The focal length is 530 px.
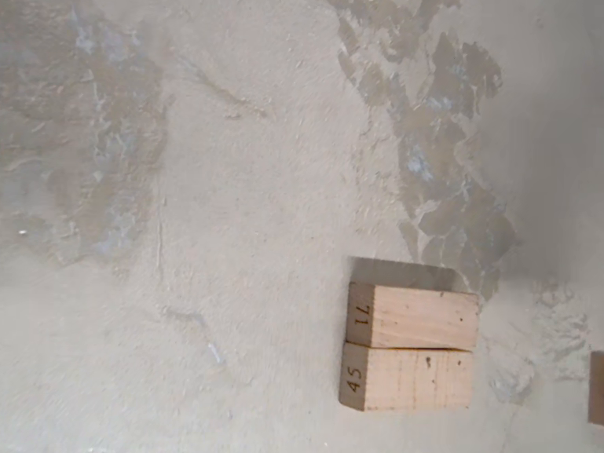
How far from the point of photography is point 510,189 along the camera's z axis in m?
0.33

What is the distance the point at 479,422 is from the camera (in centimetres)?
30.9

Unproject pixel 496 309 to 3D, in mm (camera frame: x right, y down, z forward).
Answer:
(104, 43, 321)

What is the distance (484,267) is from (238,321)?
165 mm

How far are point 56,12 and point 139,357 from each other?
11.0 cm

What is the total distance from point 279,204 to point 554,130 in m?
0.23

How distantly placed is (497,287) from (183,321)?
0.20 meters

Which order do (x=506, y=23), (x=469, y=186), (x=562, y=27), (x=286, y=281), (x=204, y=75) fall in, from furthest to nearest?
1. (x=562, y=27)
2. (x=506, y=23)
3. (x=469, y=186)
4. (x=286, y=281)
5. (x=204, y=75)

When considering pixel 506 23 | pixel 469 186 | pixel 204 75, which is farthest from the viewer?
pixel 506 23

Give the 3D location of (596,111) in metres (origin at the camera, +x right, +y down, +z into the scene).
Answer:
(0.193, -0.074, 0.405)

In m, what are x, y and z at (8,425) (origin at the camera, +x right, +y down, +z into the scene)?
(-0.088, 0.056, 0.145)

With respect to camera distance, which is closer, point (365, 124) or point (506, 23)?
point (365, 124)

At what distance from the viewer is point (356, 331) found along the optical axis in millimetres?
237

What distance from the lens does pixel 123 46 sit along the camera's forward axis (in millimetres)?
171

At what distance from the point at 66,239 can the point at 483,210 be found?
9.11 inches

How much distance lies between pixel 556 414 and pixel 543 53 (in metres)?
0.21

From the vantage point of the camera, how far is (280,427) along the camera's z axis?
8.49 inches

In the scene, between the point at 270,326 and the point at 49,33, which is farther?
the point at 270,326

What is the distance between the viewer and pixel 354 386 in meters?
0.23

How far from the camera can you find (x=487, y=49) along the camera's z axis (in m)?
0.32

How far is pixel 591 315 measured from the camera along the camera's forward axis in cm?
39.6

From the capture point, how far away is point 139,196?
174mm

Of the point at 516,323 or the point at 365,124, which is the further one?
the point at 516,323
